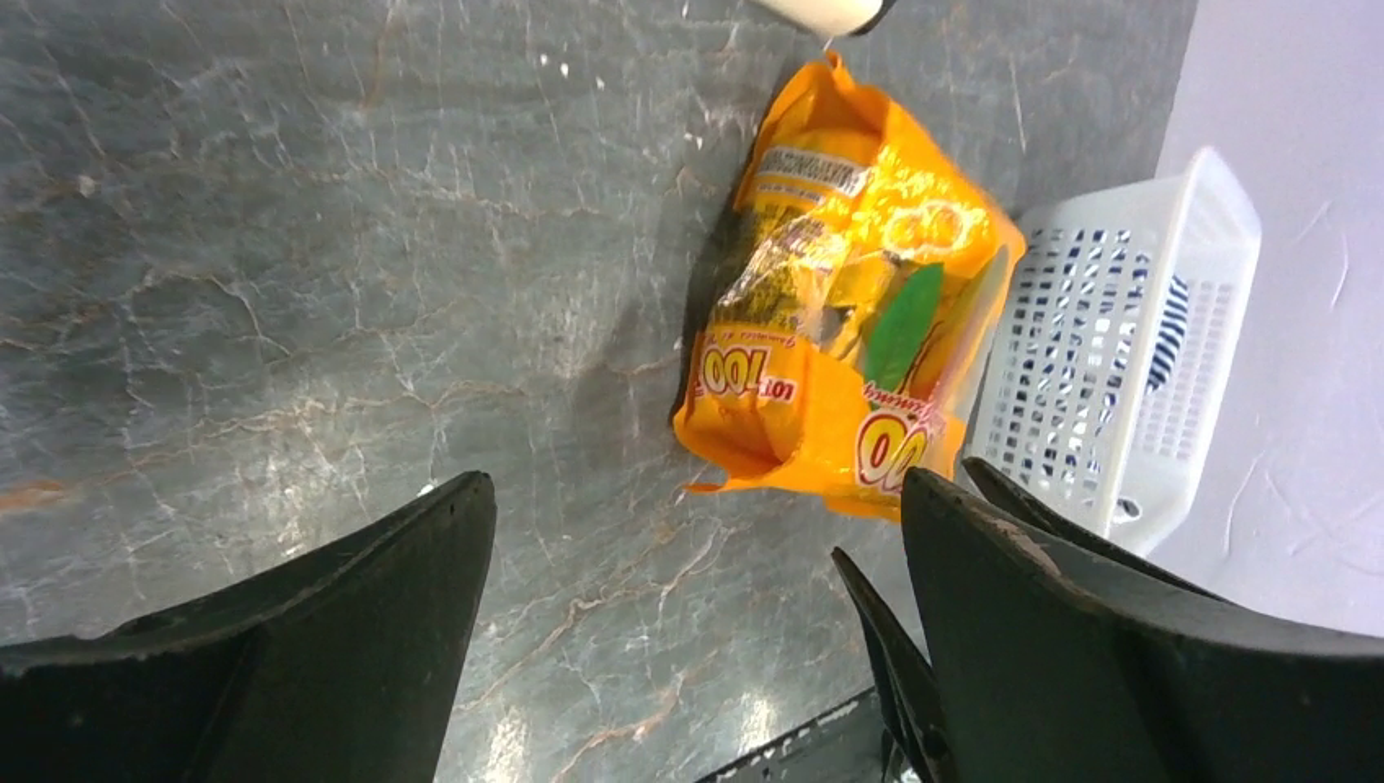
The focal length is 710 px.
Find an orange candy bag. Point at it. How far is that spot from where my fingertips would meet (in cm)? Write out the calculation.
Where the fingertips would meet: pixel (694, 482), depth ≈ 14.9 cm
Orange candy bag: pixel (842, 341), depth ≈ 25.6 cm
Forward = object depth − fingertip depth = 25.6 − 14.9 = 10.7 cm
Right of the fingertips ≈ 5.3 cm
Down from the fingertips ≈ -3.8 cm
Straight-line distance = √(forward² + right² + down²) = √(10.7² + 5.3² + (-3.8)²) = 12.5 cm
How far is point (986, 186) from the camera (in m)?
0.434
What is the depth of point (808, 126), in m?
0.260
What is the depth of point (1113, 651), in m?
0.071
